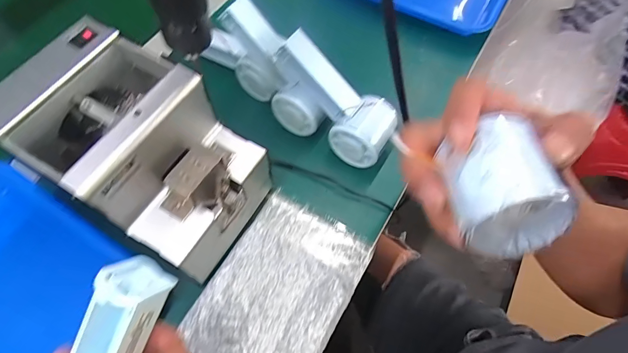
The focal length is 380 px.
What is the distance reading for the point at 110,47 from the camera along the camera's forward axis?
0.309m

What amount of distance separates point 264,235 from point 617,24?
2.665 feet

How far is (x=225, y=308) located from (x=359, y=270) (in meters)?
0.130

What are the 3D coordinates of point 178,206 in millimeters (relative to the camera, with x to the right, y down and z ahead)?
(-110, 24, 310)

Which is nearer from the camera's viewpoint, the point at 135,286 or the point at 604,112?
the point at 135,286

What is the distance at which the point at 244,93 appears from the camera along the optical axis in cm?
45.8

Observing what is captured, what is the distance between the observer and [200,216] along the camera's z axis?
31.2 cm

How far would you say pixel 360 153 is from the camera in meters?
0.391

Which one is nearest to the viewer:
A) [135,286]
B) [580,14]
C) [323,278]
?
[135,286]

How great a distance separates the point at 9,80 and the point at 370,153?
308 mm

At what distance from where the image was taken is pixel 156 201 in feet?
1.016

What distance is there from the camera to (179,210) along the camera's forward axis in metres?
0.310

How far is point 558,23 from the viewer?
0.803 m

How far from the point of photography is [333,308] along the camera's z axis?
34.5 cm

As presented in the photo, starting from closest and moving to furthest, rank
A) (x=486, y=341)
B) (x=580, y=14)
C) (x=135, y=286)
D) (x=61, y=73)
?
(x=135, y=286)
(x=61, y=73)
(x=486, y=341)
(x=580, y=14)

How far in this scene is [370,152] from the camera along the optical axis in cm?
38.5

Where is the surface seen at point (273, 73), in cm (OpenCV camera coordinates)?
(-4.3, -11.0, 40.4)

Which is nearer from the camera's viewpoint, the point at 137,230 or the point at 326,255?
the point at 137,230

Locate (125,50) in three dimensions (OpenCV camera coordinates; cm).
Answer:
(-15.7, -10.5, 31.7)

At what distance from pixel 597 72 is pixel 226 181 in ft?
2.478

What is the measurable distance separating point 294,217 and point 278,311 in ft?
0.309

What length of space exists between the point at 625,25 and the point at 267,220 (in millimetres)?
820

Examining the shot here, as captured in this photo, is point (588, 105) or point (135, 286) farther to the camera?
point (588, 105)
